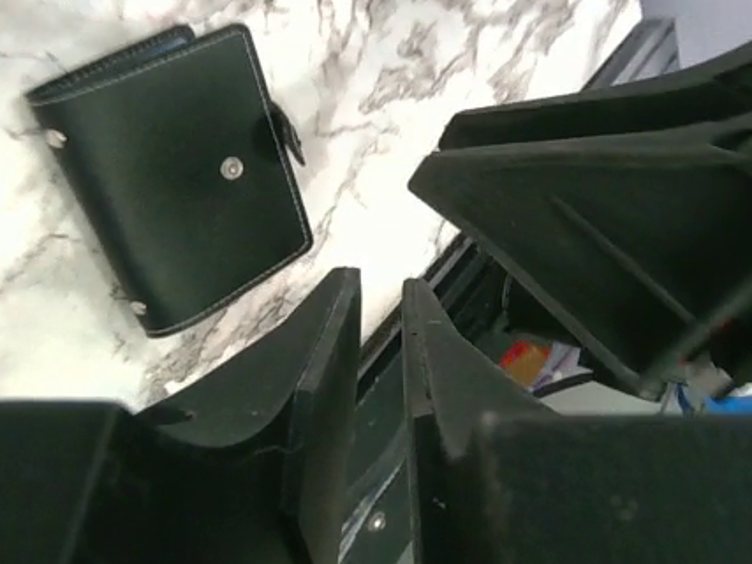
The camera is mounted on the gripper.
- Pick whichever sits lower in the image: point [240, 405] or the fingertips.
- point [240, 405]
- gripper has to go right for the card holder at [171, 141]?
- no
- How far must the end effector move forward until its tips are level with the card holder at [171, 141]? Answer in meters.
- approx. 0.098 m
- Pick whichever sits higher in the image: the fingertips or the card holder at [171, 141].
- the card holder at [171, 141]
